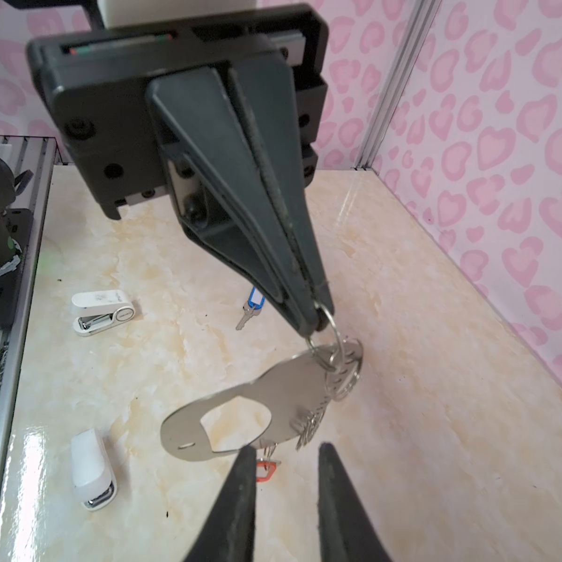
Question: Please give the horizontal and the vertical move that line up the jaws with the orange key at column 268, row 469. Report lengths in cm.
Answer: 2 to the left / 22 down

Question: Camera-to-orange key at column 268, row 469 range? Report lengths in cm.
Answer: 33

